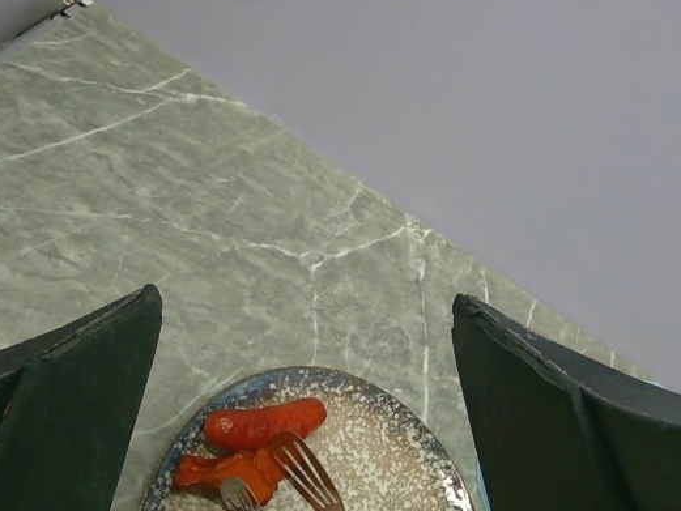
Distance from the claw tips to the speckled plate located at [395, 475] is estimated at thirty-one centimetres.
